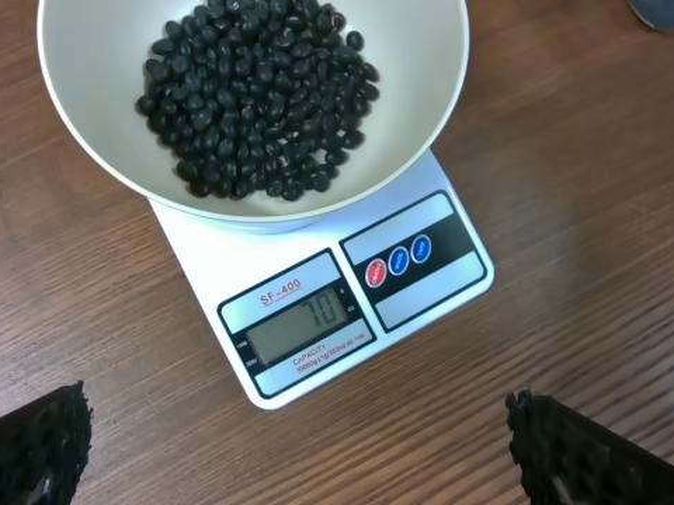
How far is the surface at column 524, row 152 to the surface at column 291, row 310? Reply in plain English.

About 180 millimetres, straight-line.

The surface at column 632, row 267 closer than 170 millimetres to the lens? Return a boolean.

false

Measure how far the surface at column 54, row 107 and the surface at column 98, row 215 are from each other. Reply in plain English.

Looks like 74 millimetres.

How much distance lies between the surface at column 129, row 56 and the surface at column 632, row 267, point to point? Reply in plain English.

311 millimetres or so.

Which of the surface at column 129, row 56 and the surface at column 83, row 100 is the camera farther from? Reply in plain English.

The surface at column 129, row 56 is deeper.

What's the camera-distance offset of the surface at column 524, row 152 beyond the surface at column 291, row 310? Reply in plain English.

56 millimetres farther.

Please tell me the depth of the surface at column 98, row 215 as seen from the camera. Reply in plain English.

255 millimetres from the camera.

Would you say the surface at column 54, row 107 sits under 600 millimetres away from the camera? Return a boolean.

true

